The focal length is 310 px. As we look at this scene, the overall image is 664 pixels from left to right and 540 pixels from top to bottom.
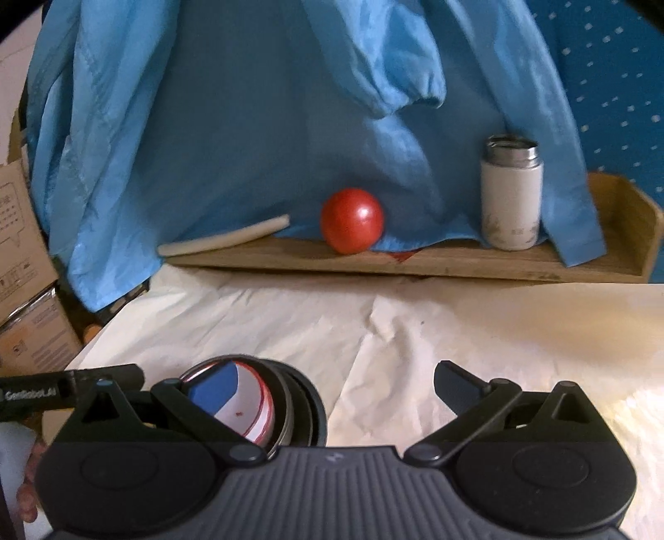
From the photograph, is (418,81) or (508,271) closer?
(418,81)

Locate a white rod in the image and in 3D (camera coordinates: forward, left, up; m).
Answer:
[224,241], at (0.418, 0.162, 0.066)

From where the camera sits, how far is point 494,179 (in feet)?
0.818

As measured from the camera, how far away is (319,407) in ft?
0.765

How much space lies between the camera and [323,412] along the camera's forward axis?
231mm

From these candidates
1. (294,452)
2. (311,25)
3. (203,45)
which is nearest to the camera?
(294,452)

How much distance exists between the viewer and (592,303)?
0.219 metres

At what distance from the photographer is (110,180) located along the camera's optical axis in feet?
1.001

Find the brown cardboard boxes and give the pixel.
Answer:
(25,291)

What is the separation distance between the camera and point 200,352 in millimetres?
358

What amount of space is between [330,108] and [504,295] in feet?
0.857

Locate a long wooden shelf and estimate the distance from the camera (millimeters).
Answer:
(457, 262), 289 millimeters

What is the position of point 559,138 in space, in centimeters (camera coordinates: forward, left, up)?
(21.9, -22.3, 14.9)

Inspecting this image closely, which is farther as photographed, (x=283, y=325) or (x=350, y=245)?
(x=283, y=325)

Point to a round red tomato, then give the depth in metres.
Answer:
[352,221], 0.308 metres

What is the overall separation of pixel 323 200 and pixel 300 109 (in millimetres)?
120

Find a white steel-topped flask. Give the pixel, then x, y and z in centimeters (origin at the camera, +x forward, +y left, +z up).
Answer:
(513, 193), at (24.3, -16.5, 8.8)

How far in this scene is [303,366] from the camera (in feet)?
1.020

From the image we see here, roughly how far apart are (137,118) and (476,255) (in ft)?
1.418

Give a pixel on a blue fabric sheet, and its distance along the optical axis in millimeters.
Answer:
(249,125), 342 millimeters

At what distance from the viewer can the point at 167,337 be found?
1.285 ft

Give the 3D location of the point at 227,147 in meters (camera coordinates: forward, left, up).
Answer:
(0.367, 0.149, 0.191)

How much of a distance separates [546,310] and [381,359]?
17.8cm
